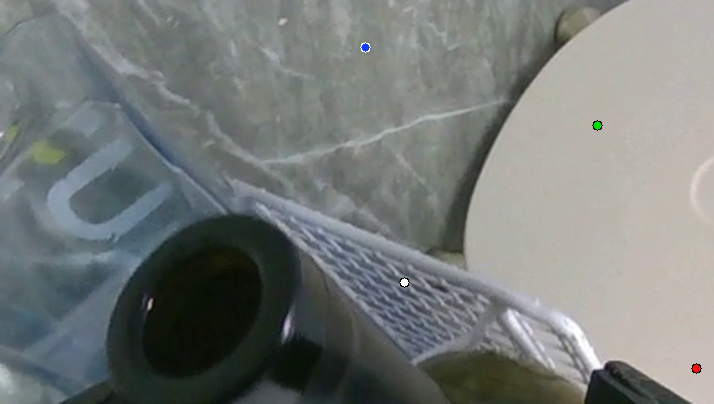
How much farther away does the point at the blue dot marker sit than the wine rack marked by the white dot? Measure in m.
Approximately 0.106 meters

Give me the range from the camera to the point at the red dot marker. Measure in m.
Approximately 0.280 meters

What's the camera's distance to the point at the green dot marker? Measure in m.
Approximately 0.356 meters

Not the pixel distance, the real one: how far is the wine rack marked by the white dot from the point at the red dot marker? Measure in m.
Approximately 0.138 meters

